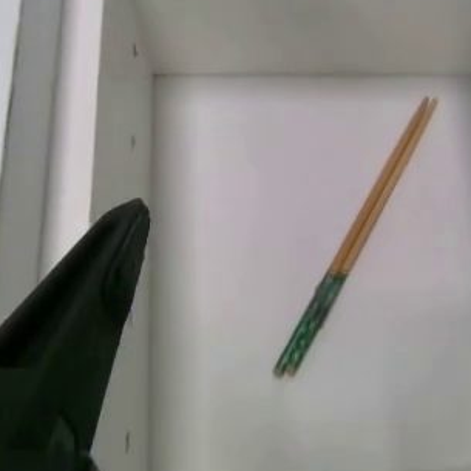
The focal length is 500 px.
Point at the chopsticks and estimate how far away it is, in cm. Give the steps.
Location: (365, 237)
Opposite edges: (281, 376), (431, 99)
Apparent size = √((431 - 281)² + (376 - 99)²) = 315 px
Real size ≈ 23.6 cm
Distance = focal length · real size / apparent size = 500 · 23.6 / 315 = 37.5 cm
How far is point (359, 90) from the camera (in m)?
0.39
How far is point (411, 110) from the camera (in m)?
0.39
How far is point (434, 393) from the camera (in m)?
0.32
